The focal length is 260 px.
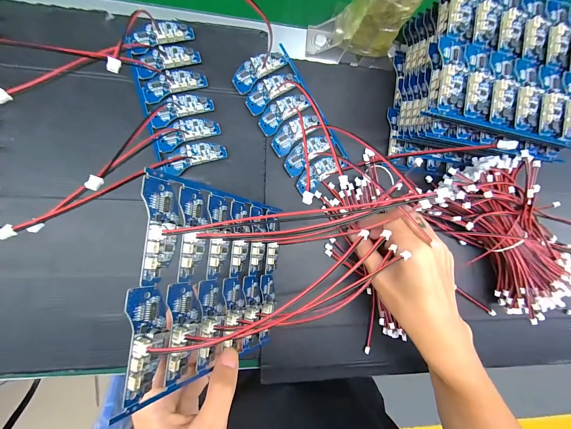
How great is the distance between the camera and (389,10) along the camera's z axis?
23.0 centimetres

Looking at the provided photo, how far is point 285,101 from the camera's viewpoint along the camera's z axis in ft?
0.94

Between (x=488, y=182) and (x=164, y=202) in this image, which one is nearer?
(x=164, y=202)

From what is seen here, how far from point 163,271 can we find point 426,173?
0.30 m

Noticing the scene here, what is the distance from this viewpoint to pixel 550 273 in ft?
0.97

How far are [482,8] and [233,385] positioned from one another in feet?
1.24

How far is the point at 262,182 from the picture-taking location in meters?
0.28

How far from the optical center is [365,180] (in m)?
0.29

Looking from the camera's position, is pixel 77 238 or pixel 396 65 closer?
pixel 77 238

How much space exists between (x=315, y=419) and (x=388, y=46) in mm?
413

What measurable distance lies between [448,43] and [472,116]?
2.60 inches

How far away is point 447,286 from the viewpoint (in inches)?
9.34

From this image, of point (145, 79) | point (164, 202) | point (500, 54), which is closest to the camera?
point (164, 202)

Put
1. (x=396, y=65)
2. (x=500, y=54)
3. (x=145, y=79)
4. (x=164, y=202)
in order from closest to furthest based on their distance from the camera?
(x=164, y=202) → (x=500, y=54) → (x=145, y=79) → (x=396, y=65)

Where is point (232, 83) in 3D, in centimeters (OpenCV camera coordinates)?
(-5.7, -14.1, 28.0)

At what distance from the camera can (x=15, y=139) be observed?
25.8 cm

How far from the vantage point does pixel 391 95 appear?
311 mm

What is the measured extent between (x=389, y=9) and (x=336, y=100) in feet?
0.33

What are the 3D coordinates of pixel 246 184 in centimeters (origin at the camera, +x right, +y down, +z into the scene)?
(-4.3, -3.2, 28.3)

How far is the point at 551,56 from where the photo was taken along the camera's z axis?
0.24m

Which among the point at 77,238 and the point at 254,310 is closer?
the point at 254,310

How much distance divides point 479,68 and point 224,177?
10.17 inches

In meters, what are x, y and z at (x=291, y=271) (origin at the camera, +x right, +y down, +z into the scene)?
(0.009, 0.079, 0.360)
